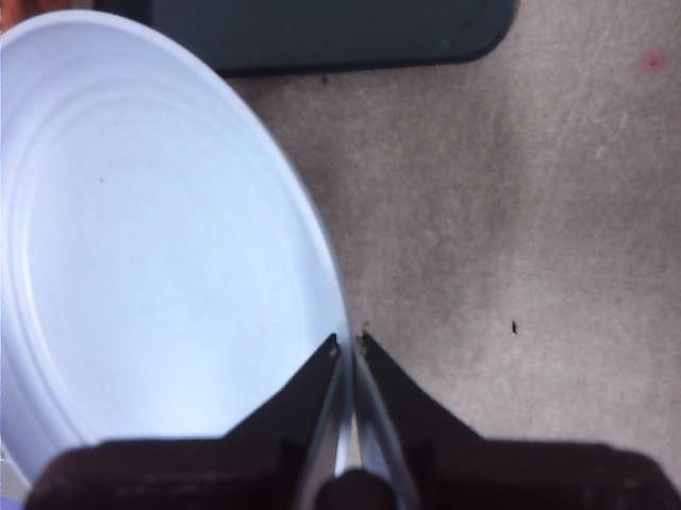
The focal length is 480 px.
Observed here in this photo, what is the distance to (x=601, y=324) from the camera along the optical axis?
215 mm

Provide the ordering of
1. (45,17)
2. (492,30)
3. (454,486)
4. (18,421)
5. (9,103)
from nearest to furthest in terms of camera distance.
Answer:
(454,486) < (45,17) < (9,103) < (18,421) < (492,30)

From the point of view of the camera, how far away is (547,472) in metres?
0.054

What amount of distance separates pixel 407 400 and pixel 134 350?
0.139 metres

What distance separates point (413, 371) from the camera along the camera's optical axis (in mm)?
242

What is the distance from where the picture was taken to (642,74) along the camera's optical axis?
0.707ft

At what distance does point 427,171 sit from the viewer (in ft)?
0.807

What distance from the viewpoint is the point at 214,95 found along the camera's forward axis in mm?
143

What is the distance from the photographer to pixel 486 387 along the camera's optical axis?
0.753ft

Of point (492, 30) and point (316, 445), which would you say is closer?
point (316, 445)

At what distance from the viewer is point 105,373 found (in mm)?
200

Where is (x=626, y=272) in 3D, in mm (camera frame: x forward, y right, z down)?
(213, 122, 8)

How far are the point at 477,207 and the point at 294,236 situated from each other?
0.394 ft

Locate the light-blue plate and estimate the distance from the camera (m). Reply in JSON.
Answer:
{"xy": [139, 244], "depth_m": 0.182}

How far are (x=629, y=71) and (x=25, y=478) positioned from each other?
315 millimetres

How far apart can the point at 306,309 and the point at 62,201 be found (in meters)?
0.113

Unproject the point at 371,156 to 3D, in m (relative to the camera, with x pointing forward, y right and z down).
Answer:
(0.257, 0.012, -0.052)

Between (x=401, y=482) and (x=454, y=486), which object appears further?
(x=401, y=482)
